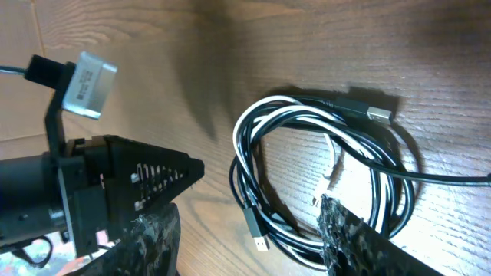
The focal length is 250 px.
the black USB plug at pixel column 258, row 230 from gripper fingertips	13.8 cm
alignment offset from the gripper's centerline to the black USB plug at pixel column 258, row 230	right by 1.3 cm, then down by 9.8 cm
